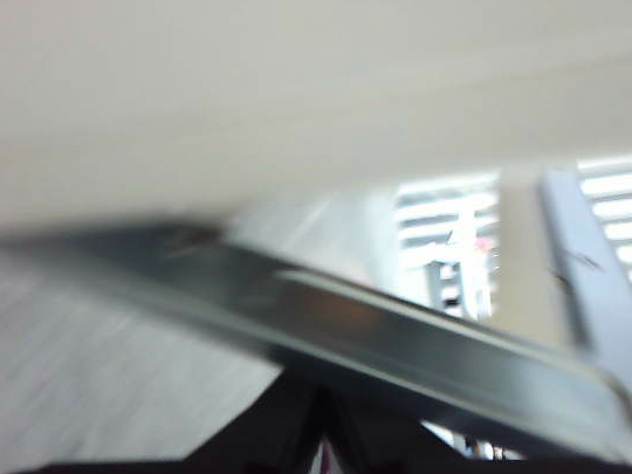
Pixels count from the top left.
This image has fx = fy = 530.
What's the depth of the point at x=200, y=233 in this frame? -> Approx. 116 mm
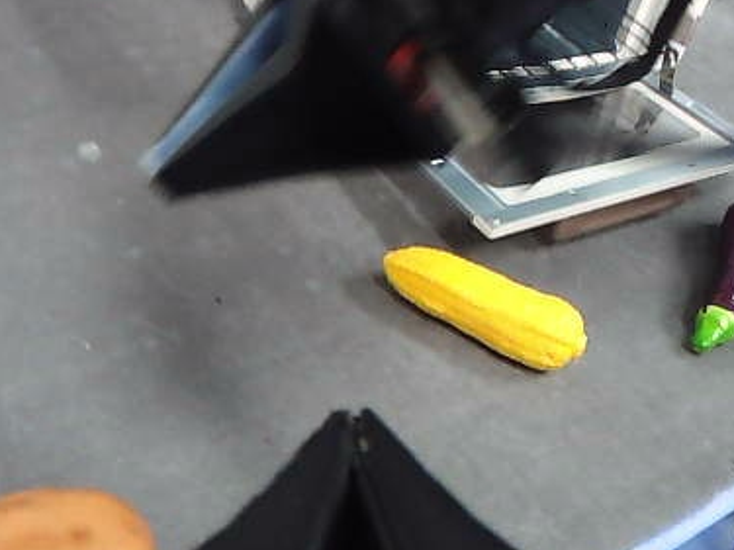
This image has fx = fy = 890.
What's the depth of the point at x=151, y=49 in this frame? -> Approx. 747 mm
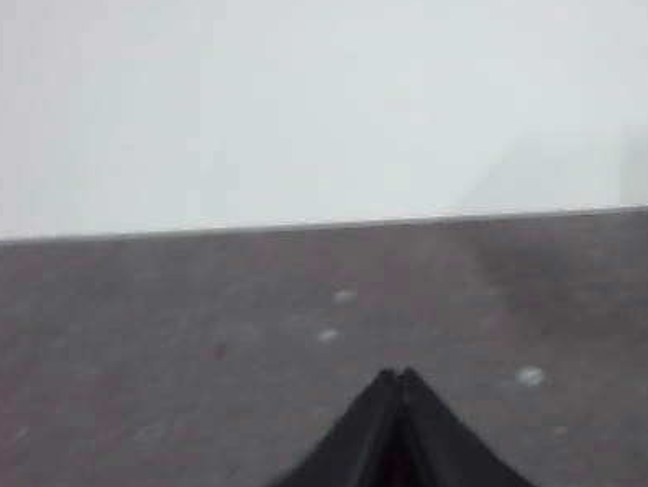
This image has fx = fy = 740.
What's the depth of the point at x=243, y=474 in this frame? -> Approx. 396 mm
